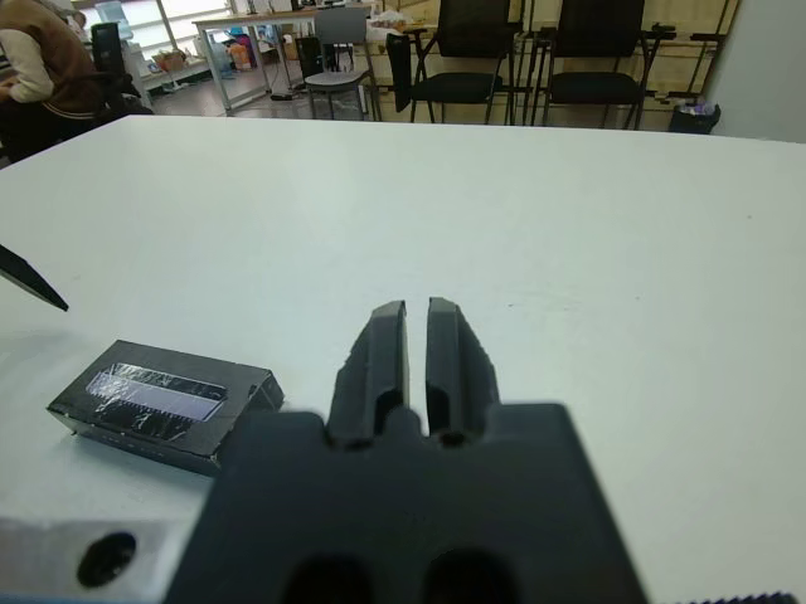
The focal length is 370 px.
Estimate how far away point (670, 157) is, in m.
0.457
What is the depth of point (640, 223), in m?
0.352
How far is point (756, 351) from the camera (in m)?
0.229
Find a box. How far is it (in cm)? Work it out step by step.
Pixel: (164, 405)
Opposite edges: (154, 459), (176, 351)
Size in the image = sqrt((176 - 154)^2 + (459 - 351)^2) = 110 px
Physical size: about 6.3 cm
Depth = focal length * physical size / size in the image = 370 * 6.3 / 110 = 21.2 cm
